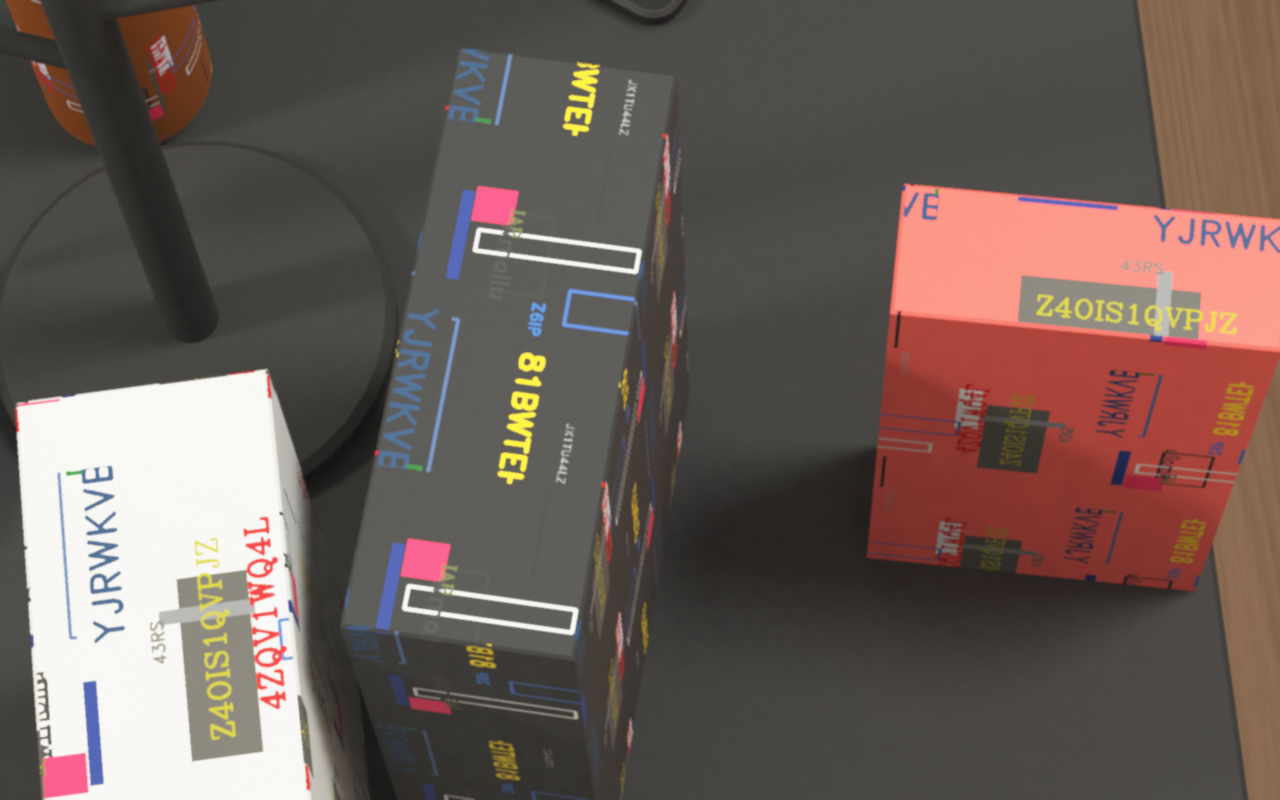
quick check: the box seen at <1070, 384> or the spot at <864, 446> closer to cam? The box seen at <1070, 384>, by the look of it.
What's the camera depth reading for the spot at <934, 366>? Estimated at 34.6 in.
Estimate the distance from the camera to the spot at <247, 7>. Approximately 43.0 in.
Any idea how far the box seen at <1070, 384> is from the spot at <934, 366>? Best guess: 1.4 in.
